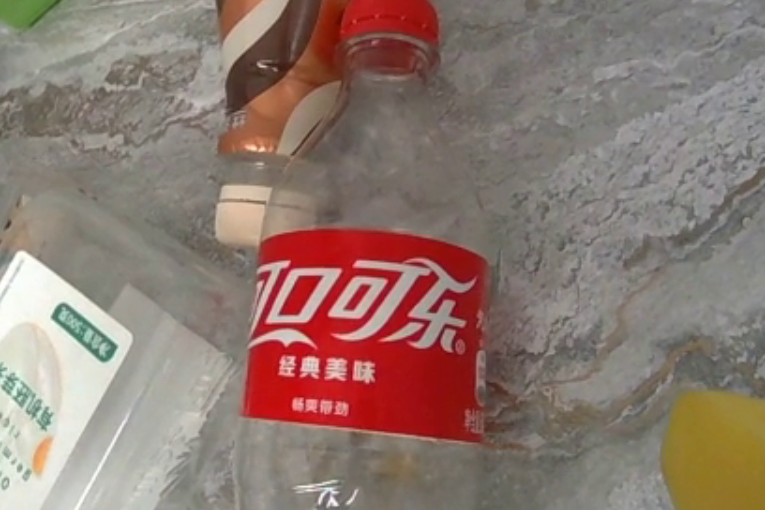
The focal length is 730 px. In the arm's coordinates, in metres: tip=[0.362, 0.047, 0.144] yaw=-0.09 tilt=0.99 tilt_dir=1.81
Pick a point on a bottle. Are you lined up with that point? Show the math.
Bottle: at (359, 445)
Spot straight below the gripper: (518, 478)
Gap right in the picture ≈ -0.028 m
Gap up in the picture ≈ 0.007 m
Picture right, in the arm's axes = (cos(yaw), sin(yaw)) = (cos(-0.09), sin(-0.09)) = (0.996, -0.090)
Picture up, in the arm's axes = (-sin(yaw), cos(yaw)) = (0.090, 0.996)
Move = gap right * picture right + gap up * picture up = -0.028 * (0.996, -0.090) + 0.007 * (0.090, 0.996) = (-0.027, 0.009) m
New position = tip + move = (0.362, 0.047) + (-0.027, 0.009) = (0.335, 0.056) m
Length of the move = sqrt((-0.027)^2 + 0.009^2) = 0.028 m
Lined up (within 0.02 m)? 0.028 >= 0.02, so no
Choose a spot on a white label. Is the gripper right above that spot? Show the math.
White label: at (25, 385)
Spot straight below the gripper: (518, 478)
Gap right in the picture ≈ -0.130 m
Gap up in the picture ≈ 0.028 m
Picture right, in the arm's axes = (cos(yaw), sin(yaw)) = (cos(-0.09), sin(-0.09)) = (0.996, -0.090)
Picture up, in the arm's axes = (-sin(yaw), cos(yaw)) = (0.090, 0.996)
Move = gap right * picture right + gap up * picture up = -0.130 * (0.996, -0.090) + 0.028 * (0.090, 0.996) = (-0.127, 0.040) m
New position = tip + move = (0.362, 0.047) + (-0.127, 0.040) = (0.235, 0.087) m
Length of the move = sqrt((-0.127)^2 + 0.040^2) = 0.133 m
Lined up (within 0.02 m)? 0.133 >= 0.02, so no
